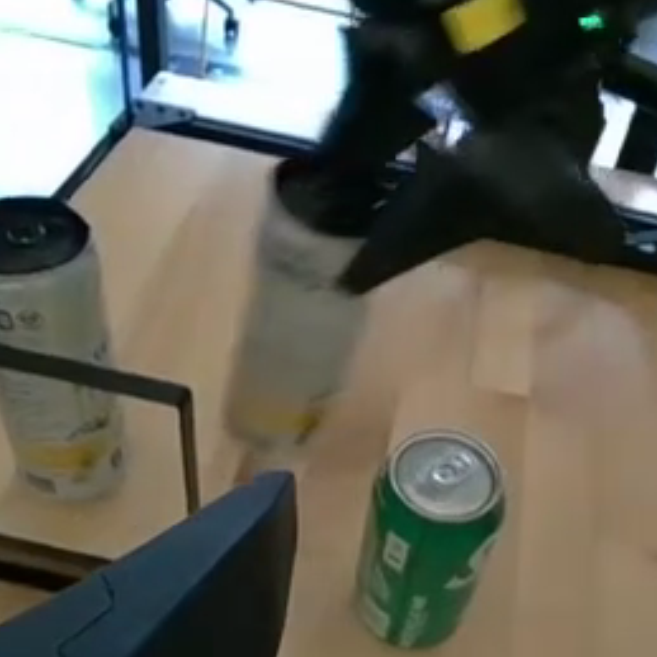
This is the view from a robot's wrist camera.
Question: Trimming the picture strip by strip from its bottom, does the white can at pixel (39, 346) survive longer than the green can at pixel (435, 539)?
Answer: yes

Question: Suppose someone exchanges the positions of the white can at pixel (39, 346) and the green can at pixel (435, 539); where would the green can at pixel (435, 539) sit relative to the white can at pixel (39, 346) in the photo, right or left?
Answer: left

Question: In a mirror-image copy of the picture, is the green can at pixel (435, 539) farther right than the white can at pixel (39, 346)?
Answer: no

